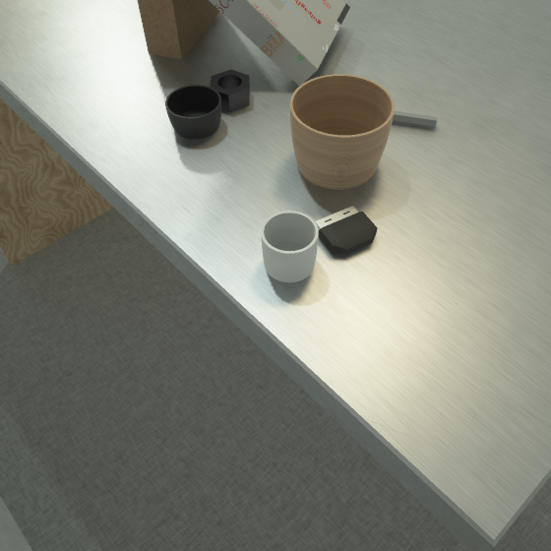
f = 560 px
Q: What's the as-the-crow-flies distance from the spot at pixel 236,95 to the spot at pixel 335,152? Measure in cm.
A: 13
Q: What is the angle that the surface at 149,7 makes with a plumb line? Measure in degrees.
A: 0
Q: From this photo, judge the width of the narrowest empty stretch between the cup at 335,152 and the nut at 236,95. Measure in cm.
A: 7
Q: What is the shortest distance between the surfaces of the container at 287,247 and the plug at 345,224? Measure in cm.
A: 1
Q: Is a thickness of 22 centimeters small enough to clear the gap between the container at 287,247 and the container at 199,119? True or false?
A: False
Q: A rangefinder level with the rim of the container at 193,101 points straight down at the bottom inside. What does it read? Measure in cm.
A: 2
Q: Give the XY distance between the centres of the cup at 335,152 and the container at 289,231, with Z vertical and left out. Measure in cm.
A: 11
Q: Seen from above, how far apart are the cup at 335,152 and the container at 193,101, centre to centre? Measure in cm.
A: 12
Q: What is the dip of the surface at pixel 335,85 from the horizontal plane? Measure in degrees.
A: 88
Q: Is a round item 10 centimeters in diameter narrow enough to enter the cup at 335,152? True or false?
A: False
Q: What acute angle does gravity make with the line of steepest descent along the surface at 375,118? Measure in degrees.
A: 6
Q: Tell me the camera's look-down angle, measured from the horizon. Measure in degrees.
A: 52
